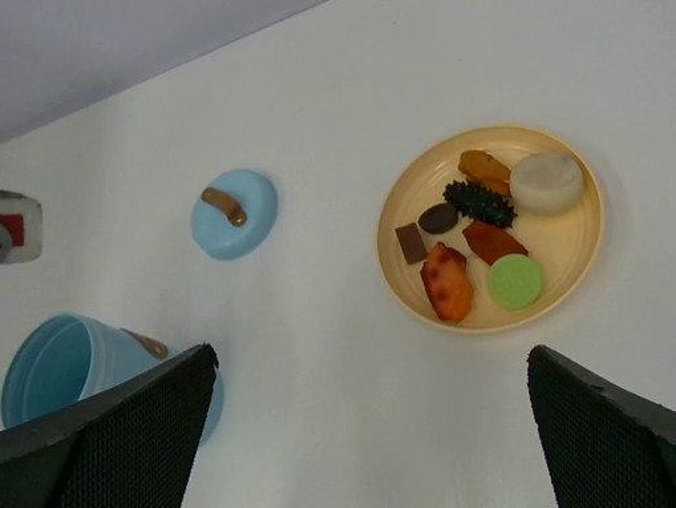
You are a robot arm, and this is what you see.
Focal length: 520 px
Measured in 3D, the distance from the lid at (234, 214) to the yellow plate at (563, 241) is 34.0 cm.
The yellow plate is approximately 19.7 cm in width.
The true width of the lid is 10.3 cm.
